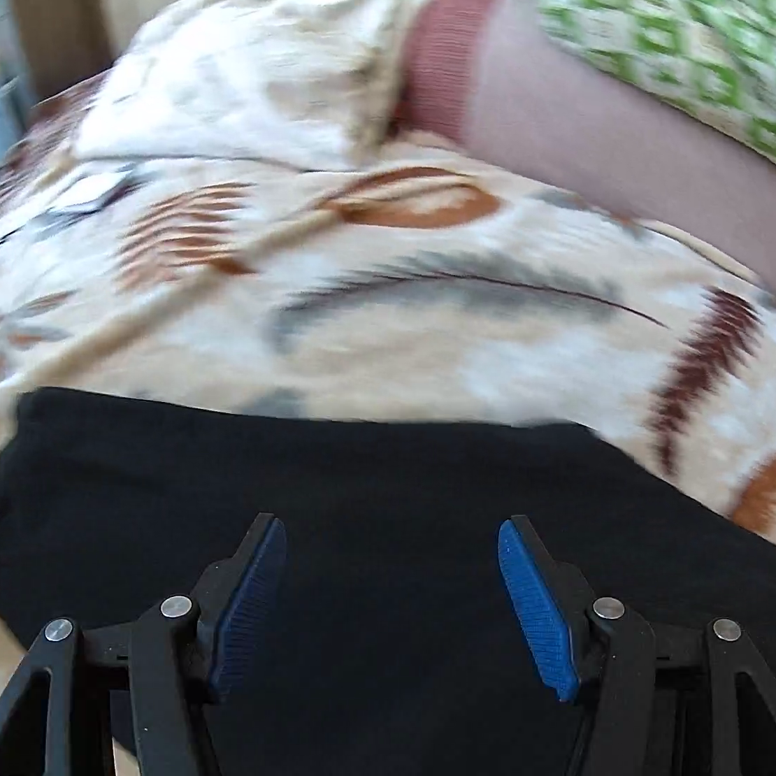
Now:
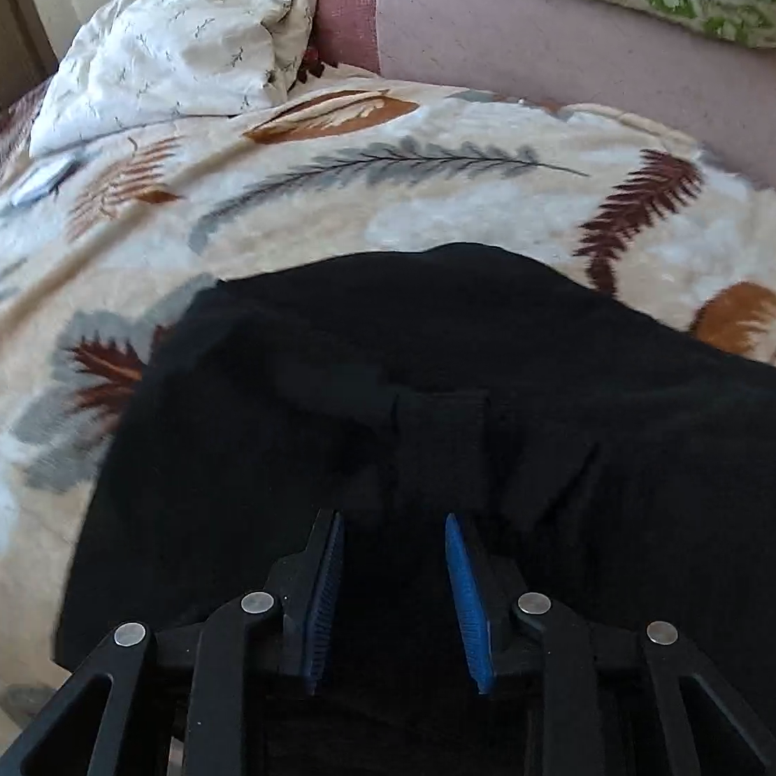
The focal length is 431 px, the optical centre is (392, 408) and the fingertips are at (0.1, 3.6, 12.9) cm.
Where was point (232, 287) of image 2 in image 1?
[325, 421]
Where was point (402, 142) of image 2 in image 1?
[492, 257]
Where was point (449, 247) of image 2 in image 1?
[544, 425]
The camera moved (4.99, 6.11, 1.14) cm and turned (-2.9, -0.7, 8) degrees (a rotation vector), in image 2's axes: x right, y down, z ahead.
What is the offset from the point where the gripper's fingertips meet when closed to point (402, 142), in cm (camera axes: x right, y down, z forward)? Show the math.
Match in image 1: (492, 257)
Lens distortion: too large to triangulate
Estimated depth ≈ 26.6 cm
Right of the camera ≈ 0.7 cm
Down from the camera ≈ -19.1 cm
Offset = (right, down, depth) − fingertips = (0.7, -19.1, 26.6) − (0.1, 3.6, 12.9) = (0.6, -22.7, 13.7) cm
Would closing now pinch that exact spot? no
